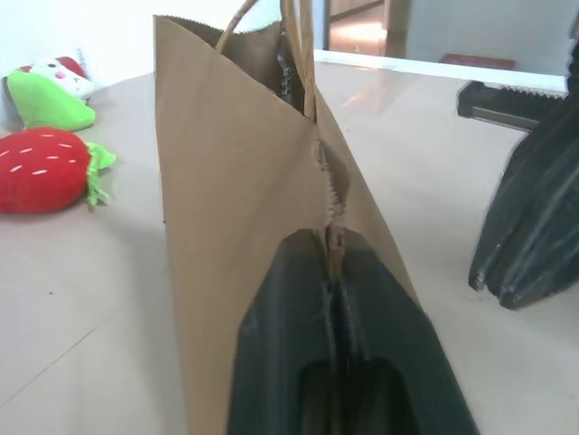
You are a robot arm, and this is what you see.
1. depth of the surface at 306,108
Report lengths in centimetres. Digits only.
10.3
2. depth of the surface at 1,152
Report lengths in centimetres. Digits only.
28.5
3. depth of the surface at 105,123
Report lengths in centimetres. Digits only.
45.7
4. depth of the surface at 105,189
Report lengths in centimetres. Digits only.
33.0
